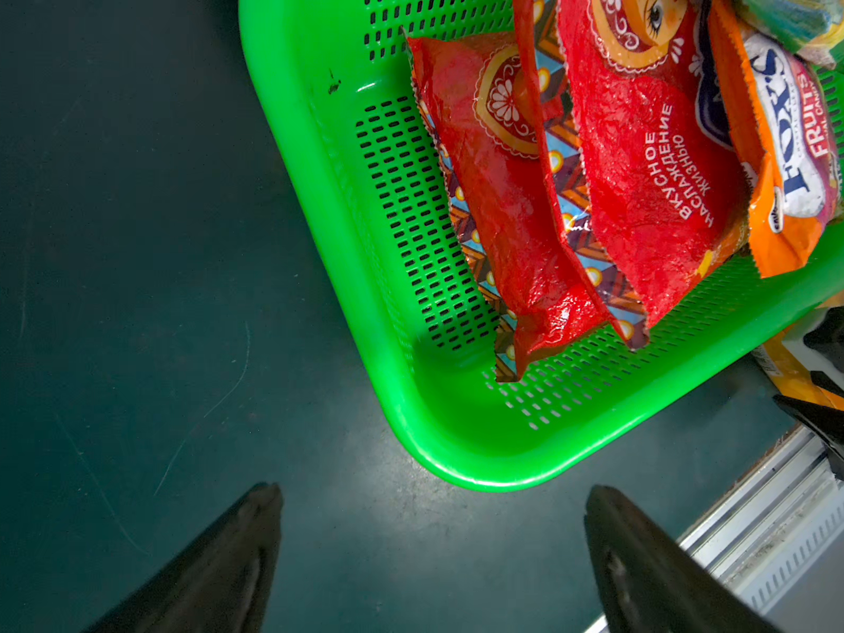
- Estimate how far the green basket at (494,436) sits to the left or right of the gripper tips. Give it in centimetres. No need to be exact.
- 3cm right
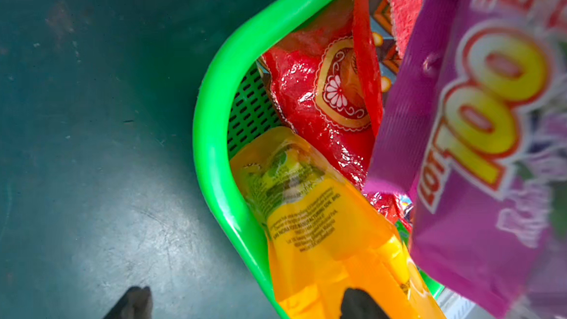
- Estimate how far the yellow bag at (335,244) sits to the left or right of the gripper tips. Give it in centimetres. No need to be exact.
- 4cm right
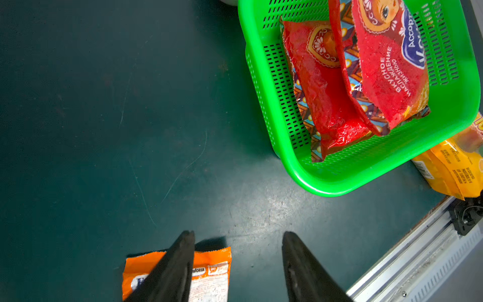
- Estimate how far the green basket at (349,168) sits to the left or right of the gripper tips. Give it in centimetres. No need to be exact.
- 14cm right
